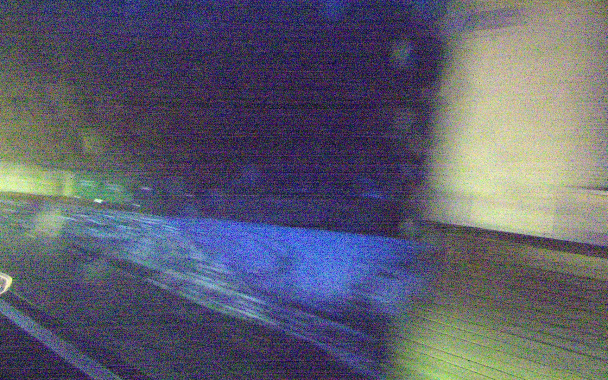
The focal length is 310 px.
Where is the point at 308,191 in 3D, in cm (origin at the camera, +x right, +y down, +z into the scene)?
(13, -32, 1378)

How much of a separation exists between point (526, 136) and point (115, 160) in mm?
15355

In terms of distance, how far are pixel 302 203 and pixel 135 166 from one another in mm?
8165

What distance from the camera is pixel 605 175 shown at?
2990 millimetres

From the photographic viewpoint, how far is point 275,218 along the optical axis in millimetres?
13635

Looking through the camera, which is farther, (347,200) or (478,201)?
(347,200)

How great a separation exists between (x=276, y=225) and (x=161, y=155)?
604 centimetres

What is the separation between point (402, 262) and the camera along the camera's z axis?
776cm

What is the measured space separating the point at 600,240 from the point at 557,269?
4.60 feet

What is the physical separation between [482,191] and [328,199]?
10181 millimetres

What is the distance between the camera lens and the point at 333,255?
778cm

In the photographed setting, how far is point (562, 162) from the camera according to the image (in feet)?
9.79

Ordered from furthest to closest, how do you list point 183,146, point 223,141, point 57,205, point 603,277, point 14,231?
1. point 223,141
2. point 183,146
3. point 57,205
4. point 14,231
5. point 603,277

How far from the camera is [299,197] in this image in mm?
13521

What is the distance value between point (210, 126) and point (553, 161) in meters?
14.5

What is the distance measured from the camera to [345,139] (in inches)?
655

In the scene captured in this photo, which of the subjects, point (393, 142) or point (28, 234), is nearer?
point (28, 234)

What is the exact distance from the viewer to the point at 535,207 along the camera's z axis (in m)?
3.07

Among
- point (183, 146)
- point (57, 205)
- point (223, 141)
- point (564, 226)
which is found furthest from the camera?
point (223, 141)

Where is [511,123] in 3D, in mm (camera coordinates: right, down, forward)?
(2104, -731, 3190)

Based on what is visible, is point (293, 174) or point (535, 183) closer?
point (535, 183)

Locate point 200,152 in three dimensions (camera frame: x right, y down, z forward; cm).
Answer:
(-481, -205, 1433)

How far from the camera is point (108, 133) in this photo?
49.1 ft
